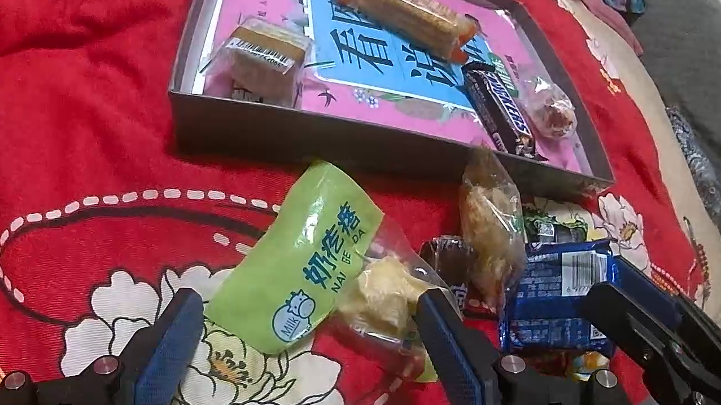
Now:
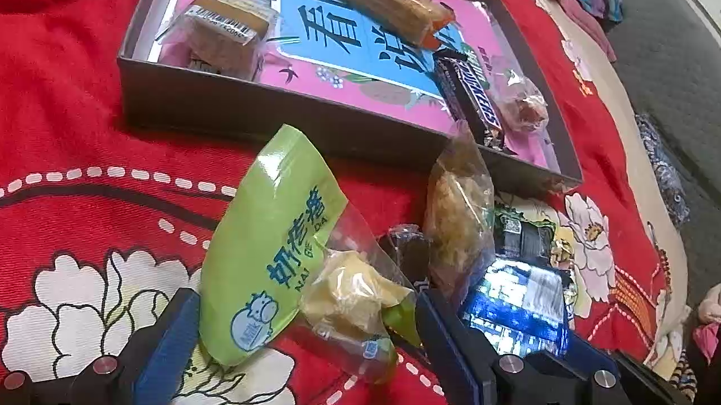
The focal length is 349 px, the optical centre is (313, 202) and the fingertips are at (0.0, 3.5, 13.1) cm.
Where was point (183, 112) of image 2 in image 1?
[232, 138]
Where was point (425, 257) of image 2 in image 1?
[464, 265]
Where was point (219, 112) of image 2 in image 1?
[265, 137]
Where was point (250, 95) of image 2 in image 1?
[293, 120]
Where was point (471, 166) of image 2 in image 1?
[494, 176]
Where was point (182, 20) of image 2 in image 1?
[224, 52]
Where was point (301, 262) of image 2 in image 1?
[337, 266]
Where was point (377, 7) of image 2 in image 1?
[405, 25]
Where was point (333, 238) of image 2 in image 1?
[372, 248]
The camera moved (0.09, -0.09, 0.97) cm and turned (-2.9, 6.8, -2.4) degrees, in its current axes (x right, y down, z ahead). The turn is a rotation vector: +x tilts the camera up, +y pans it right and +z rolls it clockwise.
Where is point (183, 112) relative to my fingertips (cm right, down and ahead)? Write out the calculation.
Match in image 1: (232, 138)
Lens distortion: small
With the camera's turn undone = (232, 138) rotated by (2.9, -6.8, 2.4) degrees = (189, 113)
Shift in x = 189 - 183 = 6 px, too small to triangulate
Estimated depth ~ 12.1 cm
Right of the camera ~ -4.9 cm
Down from the camera ~ -3.4 cm
Offset = (right, down, depth) - fingertips = (-4.9, -3.4, 12.1) - (0.0, 3.5, 13.1) = (-4.9, -6.9, -1.0) cm
Between the fingers? no
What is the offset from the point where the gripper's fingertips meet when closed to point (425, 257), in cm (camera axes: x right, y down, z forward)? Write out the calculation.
Match in image 1: (464, 265)
Lens distortion: too large to triangulate
Estimated depth ~ 13.5 cm
Right of the camera ~ 4.5 cm
Down from the camera ~ 2.2 cm
Offset = (right, down, depth) - fingertips = (4.5, 2.2, 13.5) - (0.0, 3.5, 13.1) = (4.5, -1.3, 0.4) cm
Between the fingers? maybe
